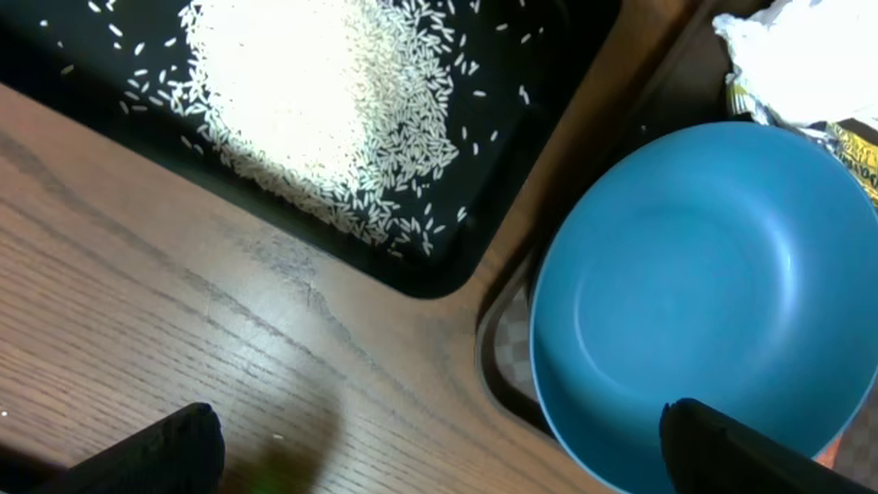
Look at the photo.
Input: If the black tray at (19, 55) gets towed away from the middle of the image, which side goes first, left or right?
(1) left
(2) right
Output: (1)
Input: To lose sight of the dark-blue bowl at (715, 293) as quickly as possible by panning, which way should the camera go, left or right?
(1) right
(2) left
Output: (2)
